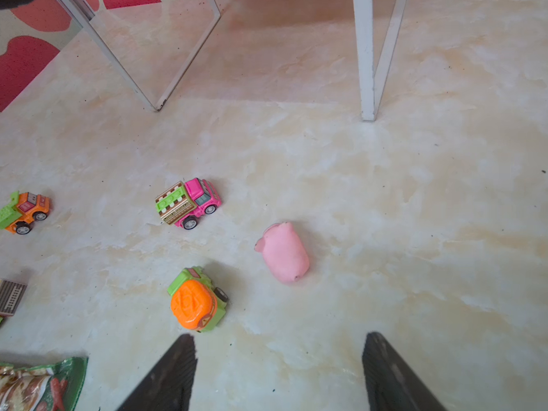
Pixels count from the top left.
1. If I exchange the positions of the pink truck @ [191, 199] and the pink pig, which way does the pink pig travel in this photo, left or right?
left
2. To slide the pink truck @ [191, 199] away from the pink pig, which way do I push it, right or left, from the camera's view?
left
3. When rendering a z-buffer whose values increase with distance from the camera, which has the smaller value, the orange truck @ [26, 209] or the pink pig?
the pink pig
